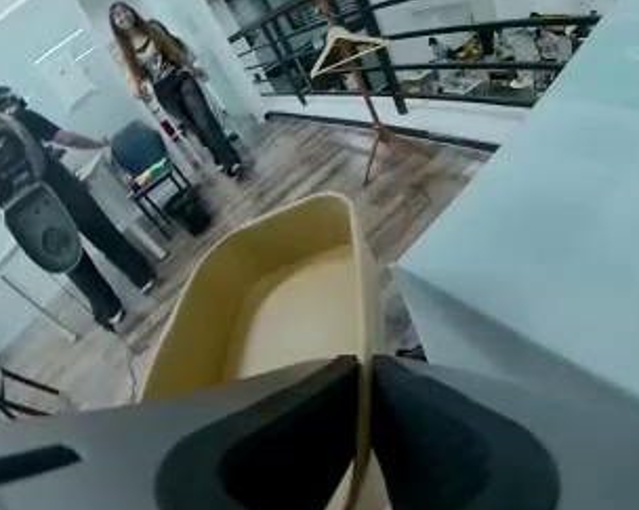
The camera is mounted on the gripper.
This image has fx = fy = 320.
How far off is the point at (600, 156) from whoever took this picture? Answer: About 16.9 cm.
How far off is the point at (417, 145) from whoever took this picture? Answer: About 160.8 cm.
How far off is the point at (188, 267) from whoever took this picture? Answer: About 191.8 cm.
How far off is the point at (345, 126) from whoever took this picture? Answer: About 220.4 cm.
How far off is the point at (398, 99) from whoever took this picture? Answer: About 169.5 cm.
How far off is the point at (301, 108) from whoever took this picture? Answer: About 275.5 cm.
